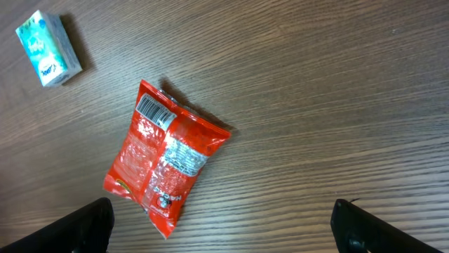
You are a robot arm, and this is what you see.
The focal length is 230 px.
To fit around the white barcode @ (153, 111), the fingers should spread 20mm.
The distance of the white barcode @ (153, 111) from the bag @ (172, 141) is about 37mm.
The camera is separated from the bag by 236mm.
